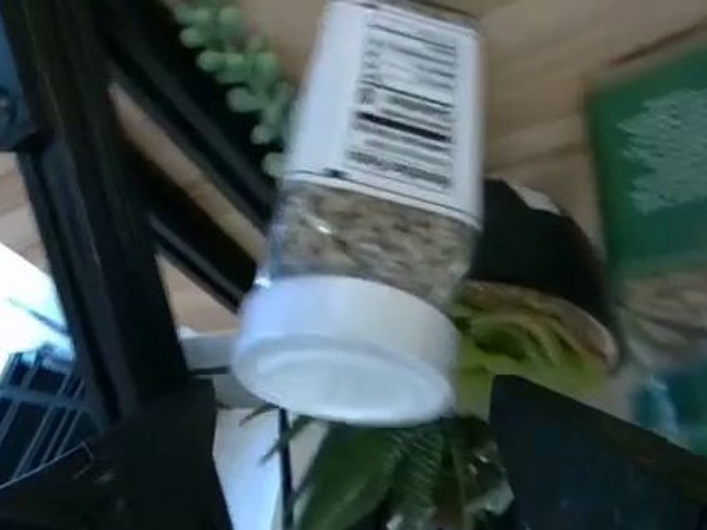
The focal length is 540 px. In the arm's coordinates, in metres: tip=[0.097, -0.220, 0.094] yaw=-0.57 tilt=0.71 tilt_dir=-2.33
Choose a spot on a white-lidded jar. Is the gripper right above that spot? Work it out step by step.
White-lidded jar: pixel (363, 251)
Spot straight below the gripper: (348, 386)
Error right in the picture ≈ -0.001 m
Error up in the picture ≈ 0.020 m
Picture right, in the arm's axes = (cos(yaw), sin(yaw)) = (cos(-0.57), sin(-0.57)) = (0.842, -0.540)
Picture up, in the arm's axes = (-sin(yaw), cos(yaw)) = (0.540, 0.842)
Move = error right × picture right + error up × picture up = -0.001 × (0.842, -0.540) + 0.020 × (0.540, 0.842) = (0.010, 0.017) m
Goal = tip + move = (0.097, -0.220) + (0.010, 0.017) = (0.107, -0.203) m
Distance to move = √(0.010² + 0.017²) = 0.01972 m
Lined up (within 0.02 m)? 0.01972 < 0.02, so yes
